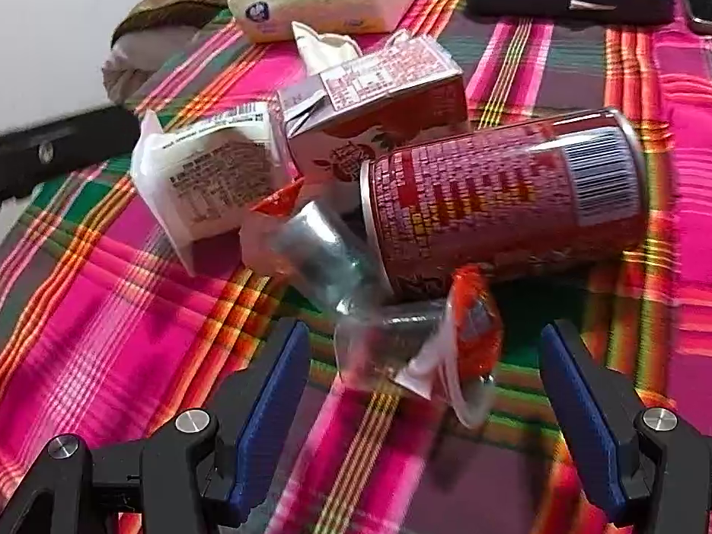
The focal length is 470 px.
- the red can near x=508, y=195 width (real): 4.5 cm.
